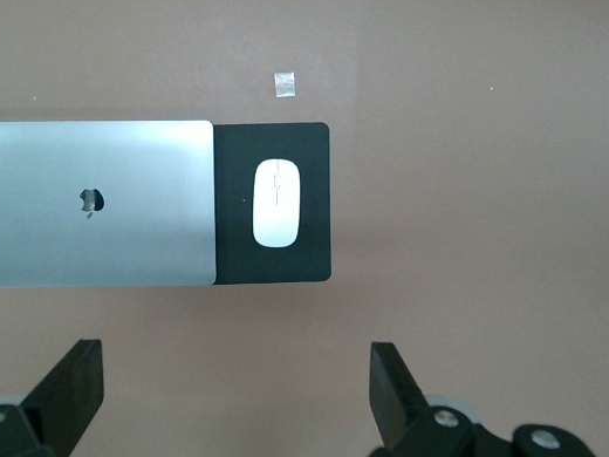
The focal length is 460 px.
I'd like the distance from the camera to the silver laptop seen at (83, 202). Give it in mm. approximately 567 millimetres
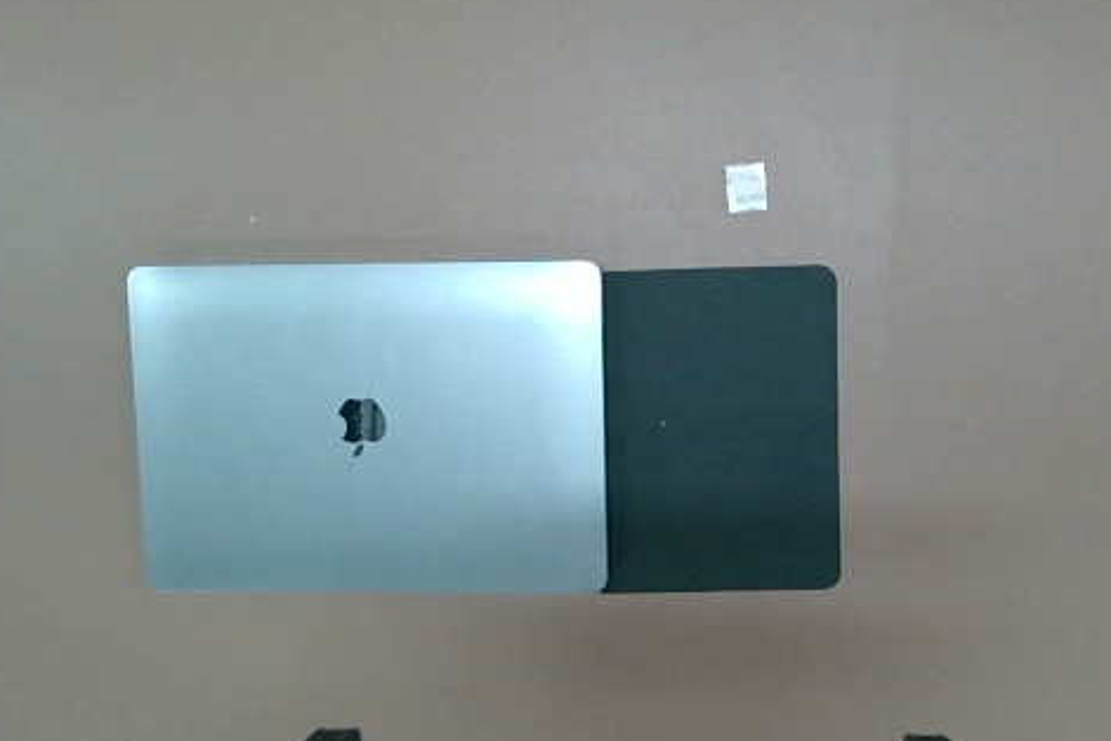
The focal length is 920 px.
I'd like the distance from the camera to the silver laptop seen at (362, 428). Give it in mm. approximately 577 millimetres
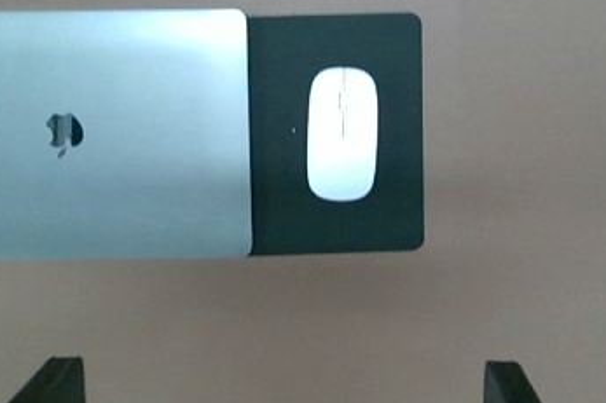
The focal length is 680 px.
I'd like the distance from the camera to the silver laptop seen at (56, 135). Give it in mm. approximately 563 millimetres
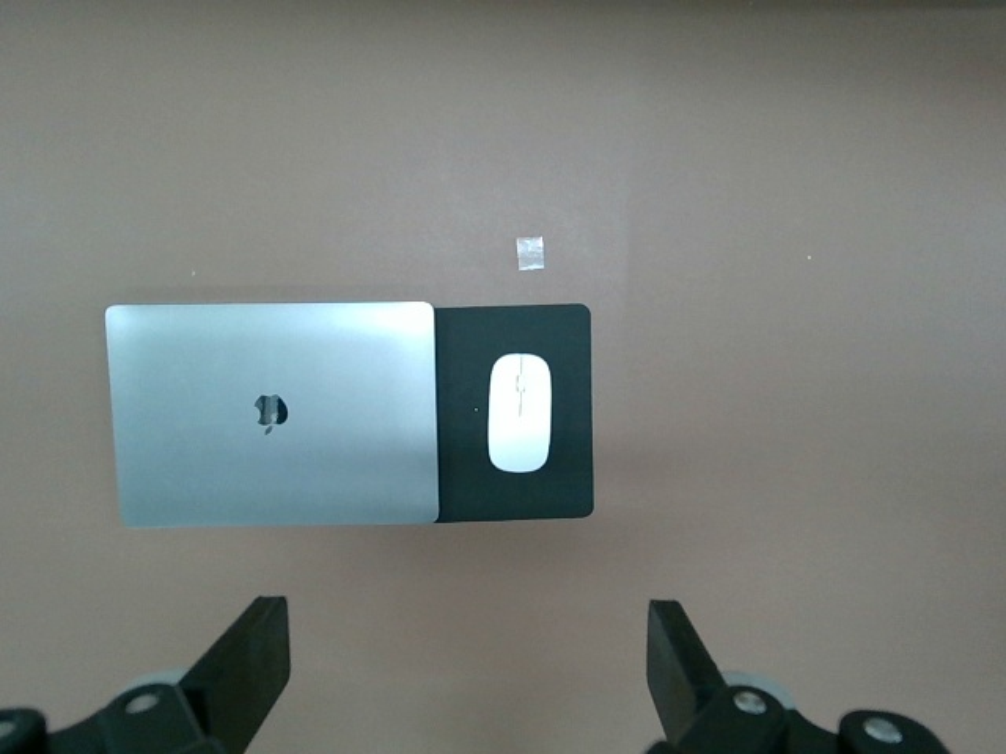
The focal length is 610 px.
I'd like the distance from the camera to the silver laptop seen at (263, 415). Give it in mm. approximately 566 millimetres
